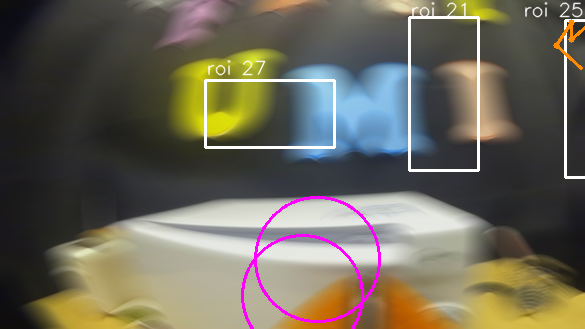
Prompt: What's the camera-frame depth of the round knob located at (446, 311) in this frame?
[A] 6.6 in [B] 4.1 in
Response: A

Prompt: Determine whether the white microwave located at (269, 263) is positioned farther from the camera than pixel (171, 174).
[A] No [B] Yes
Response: A

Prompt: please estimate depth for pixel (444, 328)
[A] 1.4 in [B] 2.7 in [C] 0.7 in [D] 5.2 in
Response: B

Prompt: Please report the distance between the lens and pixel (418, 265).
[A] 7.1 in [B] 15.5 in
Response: A

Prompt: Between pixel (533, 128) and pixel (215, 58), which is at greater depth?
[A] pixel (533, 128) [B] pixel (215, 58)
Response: B

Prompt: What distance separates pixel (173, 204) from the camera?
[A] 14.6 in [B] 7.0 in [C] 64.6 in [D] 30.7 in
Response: D

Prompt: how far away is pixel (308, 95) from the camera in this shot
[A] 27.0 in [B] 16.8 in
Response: A

